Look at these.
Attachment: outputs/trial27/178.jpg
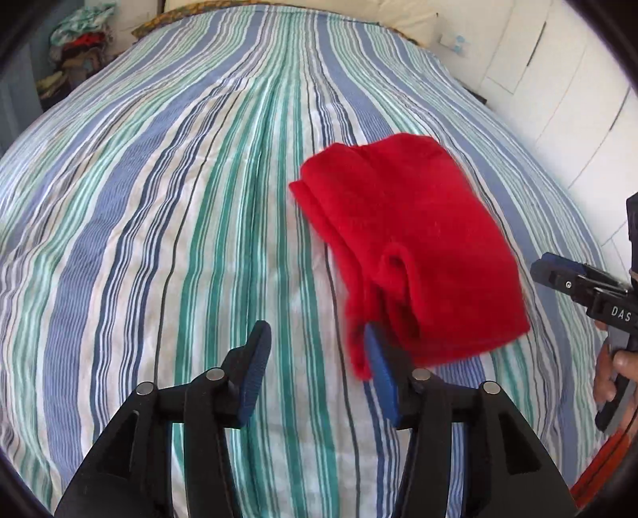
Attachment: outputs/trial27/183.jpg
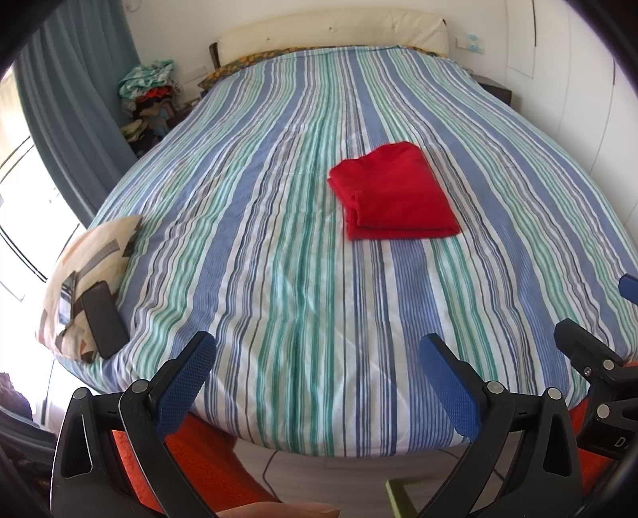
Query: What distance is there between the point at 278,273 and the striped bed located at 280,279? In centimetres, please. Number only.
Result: 1.1
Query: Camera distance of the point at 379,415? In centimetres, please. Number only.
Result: 23.4
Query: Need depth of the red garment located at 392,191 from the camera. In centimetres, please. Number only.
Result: 40.6
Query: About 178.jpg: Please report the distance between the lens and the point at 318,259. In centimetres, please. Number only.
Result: 19.0
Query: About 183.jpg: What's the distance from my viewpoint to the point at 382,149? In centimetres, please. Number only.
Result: 49.8
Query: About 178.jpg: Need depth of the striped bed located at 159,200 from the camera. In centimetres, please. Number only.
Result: 18.9
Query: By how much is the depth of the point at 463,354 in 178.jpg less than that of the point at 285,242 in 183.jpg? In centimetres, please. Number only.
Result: 25.3
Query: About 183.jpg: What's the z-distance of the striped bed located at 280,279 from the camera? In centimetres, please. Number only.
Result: 36.5
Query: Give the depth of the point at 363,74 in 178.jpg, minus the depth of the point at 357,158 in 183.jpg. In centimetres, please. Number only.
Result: 8.5
